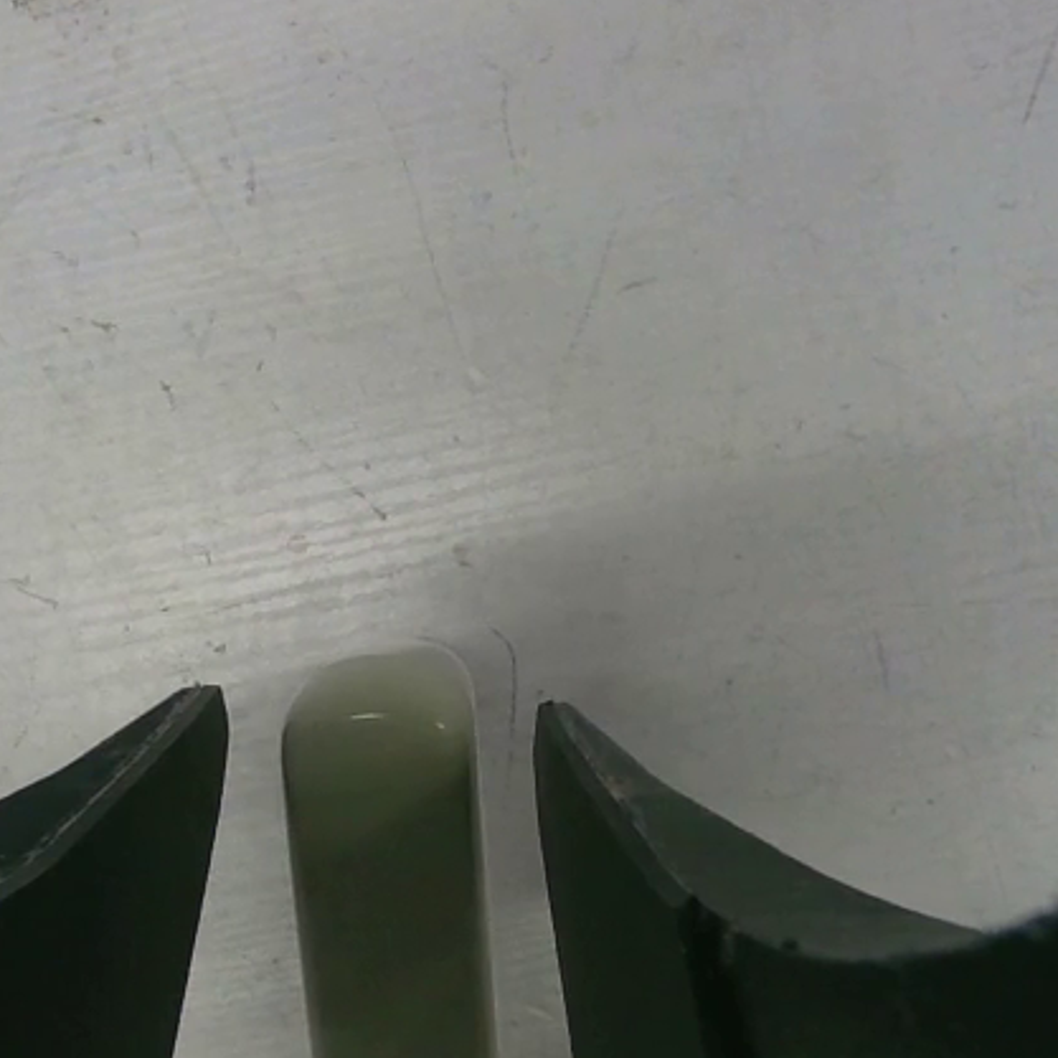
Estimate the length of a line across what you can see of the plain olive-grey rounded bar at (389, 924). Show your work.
True size ~ 2.6 cm
Endpoints: (298, 930), (485, 919)
Size in the image = sqrt((485 - 298)**2 + (930 - 919)**2) = 187 px
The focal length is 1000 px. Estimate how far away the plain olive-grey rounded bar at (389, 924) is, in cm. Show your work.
Depth = focal length * true size / size in the image = 1000 * 2.6 / 187 = 13.9 cm
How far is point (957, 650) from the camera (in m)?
0.181
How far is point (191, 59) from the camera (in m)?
0.189
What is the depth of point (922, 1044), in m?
0.042
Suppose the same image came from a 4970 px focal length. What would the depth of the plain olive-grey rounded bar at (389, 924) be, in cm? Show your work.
Depth = focal length * true size / size in the image = 4970 * 2.6 / 187 = 69.1 cm
